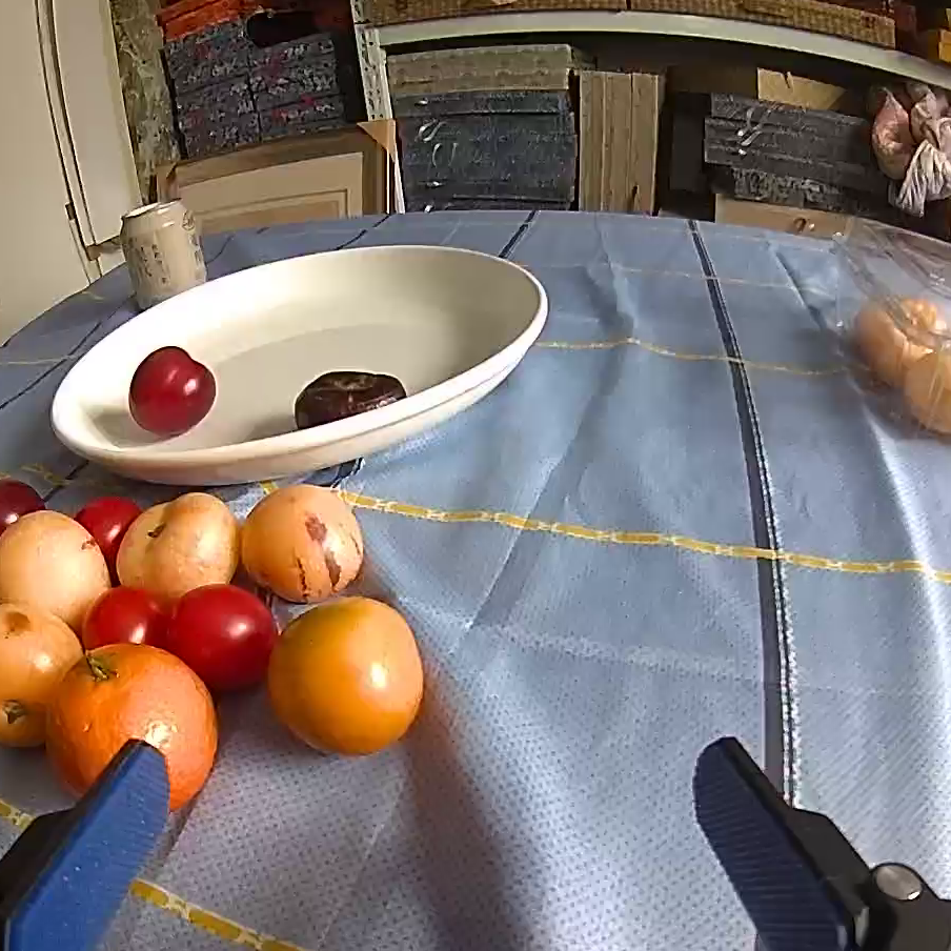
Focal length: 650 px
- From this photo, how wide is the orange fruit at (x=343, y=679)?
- 0.038 meters
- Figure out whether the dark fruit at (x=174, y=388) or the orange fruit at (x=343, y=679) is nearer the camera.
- the orange fruit
